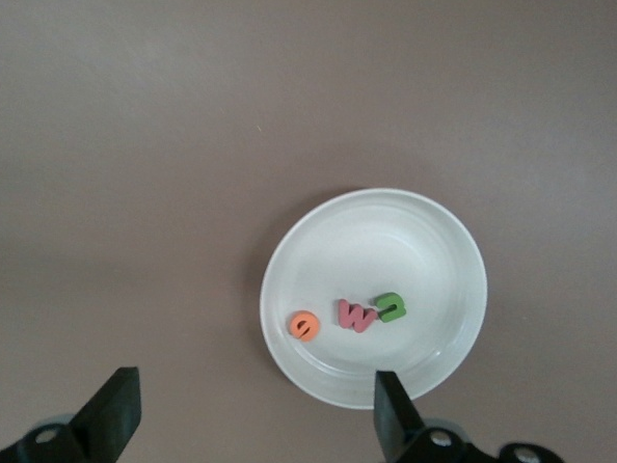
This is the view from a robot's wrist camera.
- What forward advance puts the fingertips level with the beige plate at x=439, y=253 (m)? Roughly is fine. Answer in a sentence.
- The approach depth from the fingertips to the beige plate at x=439, y=253 is about 0.19 m.
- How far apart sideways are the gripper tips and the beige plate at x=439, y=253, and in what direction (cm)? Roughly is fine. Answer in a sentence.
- The left-right offset of the beige plate at x=439, y=253 with respect to the end effector is 15 cm right.
